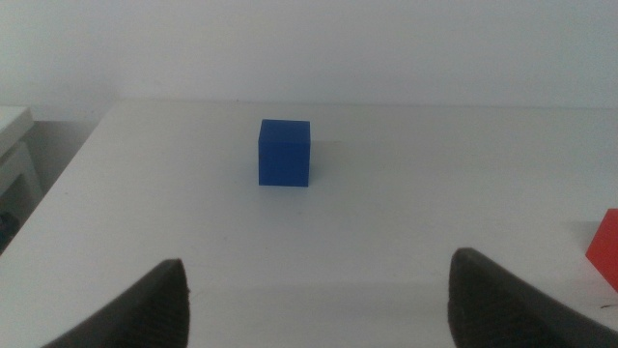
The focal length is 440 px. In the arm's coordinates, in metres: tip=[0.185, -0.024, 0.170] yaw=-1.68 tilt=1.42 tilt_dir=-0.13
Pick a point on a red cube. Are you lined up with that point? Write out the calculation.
Red cube: pixel (604, 249)
Going straight down, the gripper lands: below the image
Gap right in the image ~ 0.240 m
Gap up in the image ~ 0.180 m
Image right, in the arm's axes = (cos(yaw), sin(yaw)) = (cos(-1.68), sin(-1.68)) = (-0.109, -0.994)
Image up, in the arm's axes = (-sin(yaw), cos(yaw)) = (0.994, -0.109)
Move = gap right * image right + gap up * image up = 0.240 * (-0.109, -0.994) + 0.180 * (0.994, -0.109) = (0.153, -0.258) m
New position = tip + move = (0.185, -0.024) + (0.153, -0.258) = (0.338, -0.282) m
Distance to move = sqrt(0.153**2 + (-0.258)**2) = 0.300 m
Lined up (within 0.02 m)? 0.300 >= 0.02, so no
